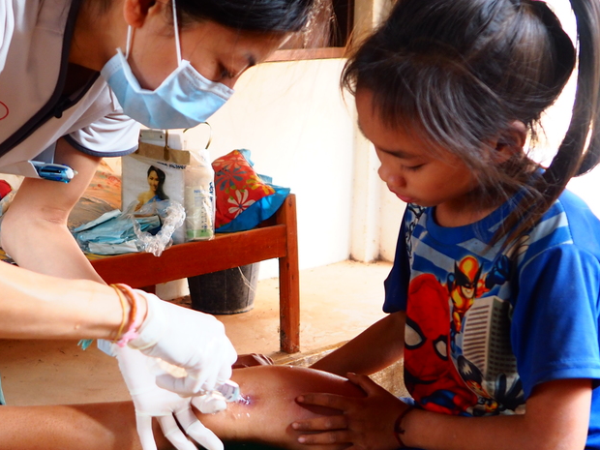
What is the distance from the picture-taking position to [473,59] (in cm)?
125

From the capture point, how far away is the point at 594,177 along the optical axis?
6.57 metres

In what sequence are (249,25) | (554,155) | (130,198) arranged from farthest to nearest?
1. (130,198)
2. (554,155)
3. (249,25)

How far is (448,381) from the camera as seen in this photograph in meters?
1.44

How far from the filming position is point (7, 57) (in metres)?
1.10

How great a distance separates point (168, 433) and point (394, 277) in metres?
0.49

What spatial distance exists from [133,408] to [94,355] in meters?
2.02

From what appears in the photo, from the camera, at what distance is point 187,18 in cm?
108

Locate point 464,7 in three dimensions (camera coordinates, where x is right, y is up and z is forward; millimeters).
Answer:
(207, 281, 1261)

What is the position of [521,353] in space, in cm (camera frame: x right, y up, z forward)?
(29, -17, 125)

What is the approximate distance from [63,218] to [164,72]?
1.68ft

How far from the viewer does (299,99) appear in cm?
458

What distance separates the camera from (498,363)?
1.33 m

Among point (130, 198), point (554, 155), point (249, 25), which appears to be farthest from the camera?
point (130, 198)

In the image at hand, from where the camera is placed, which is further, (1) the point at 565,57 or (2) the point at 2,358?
(2) the point at 2,358

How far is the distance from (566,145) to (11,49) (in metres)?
0.73

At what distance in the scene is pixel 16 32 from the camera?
3.57 feet

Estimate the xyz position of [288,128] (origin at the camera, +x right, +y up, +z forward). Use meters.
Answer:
(-0.07, 0.47, 4.54)

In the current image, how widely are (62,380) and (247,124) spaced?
1725 millimetres

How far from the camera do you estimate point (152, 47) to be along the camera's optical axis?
110cm

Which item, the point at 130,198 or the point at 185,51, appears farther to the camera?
the point at 130,198

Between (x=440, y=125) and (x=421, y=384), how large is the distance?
0.48m
